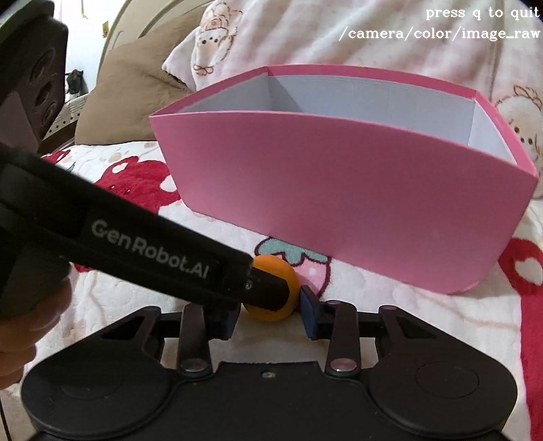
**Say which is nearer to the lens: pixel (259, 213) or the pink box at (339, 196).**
The pink box at (339, 196) is nearer.

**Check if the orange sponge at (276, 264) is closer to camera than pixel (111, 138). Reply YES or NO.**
YES

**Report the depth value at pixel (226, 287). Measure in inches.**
About 3.1in.

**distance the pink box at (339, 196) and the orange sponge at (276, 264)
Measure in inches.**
It comes to 2.1in.

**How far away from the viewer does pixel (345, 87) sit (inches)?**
10.4in, roughly.

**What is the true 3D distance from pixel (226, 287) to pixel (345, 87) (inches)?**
approx 11.6in

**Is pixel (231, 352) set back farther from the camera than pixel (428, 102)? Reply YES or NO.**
NO

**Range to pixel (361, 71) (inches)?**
9.4in.

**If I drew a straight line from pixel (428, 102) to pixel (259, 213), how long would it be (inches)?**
approx 9.2in

